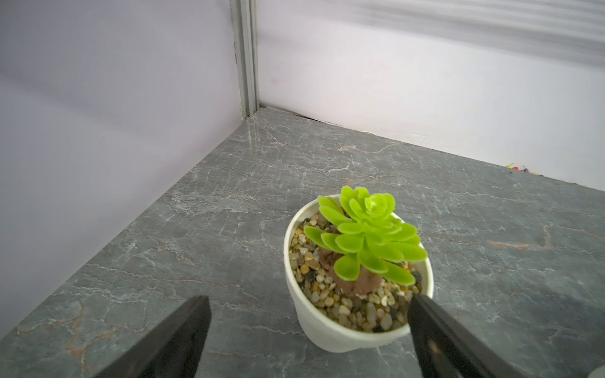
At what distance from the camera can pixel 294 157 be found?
1.143 ft

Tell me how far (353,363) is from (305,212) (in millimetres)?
119

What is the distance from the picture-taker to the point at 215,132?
38.9cm

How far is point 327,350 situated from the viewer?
6.60 inches

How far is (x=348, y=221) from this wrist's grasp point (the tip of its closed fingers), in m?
0.05

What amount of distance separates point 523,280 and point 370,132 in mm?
318

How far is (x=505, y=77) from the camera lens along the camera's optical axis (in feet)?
1.11

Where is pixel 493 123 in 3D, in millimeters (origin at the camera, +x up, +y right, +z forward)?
(105, 338, 379)

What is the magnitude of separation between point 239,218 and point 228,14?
0.34 meters

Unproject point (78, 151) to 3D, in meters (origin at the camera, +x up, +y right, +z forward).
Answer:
(0.031, -0.216, 0.201)

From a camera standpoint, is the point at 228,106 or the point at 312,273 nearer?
the point at 312,273

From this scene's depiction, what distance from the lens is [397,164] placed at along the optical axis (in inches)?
14.23

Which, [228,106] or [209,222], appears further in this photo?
[228,106]

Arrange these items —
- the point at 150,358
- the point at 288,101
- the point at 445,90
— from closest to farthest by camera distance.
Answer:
the point at 150,358 → the point at 445,90 → the point at 288,101

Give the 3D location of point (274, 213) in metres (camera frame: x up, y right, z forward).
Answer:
(-0.031, -0.037, 0.263)

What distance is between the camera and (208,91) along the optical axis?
1.155ft

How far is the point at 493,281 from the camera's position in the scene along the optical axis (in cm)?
22.4

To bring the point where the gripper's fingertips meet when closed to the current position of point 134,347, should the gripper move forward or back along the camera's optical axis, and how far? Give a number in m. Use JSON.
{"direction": "back", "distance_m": 0.028}

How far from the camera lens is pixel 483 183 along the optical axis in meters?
0.35

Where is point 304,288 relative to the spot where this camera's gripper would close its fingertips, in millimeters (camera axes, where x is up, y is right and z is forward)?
(-6, 0, 30)

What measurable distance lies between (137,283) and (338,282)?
187 millimetres

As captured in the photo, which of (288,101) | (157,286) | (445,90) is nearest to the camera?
(157,286)

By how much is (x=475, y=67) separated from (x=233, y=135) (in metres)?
0.42

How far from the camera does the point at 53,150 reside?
0.18 meters

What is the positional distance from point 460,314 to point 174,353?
0.23 metres

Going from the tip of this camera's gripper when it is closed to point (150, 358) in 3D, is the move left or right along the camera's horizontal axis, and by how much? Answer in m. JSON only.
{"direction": "left", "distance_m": 0.049}

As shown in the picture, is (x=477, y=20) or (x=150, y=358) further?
(x=477, y=20)
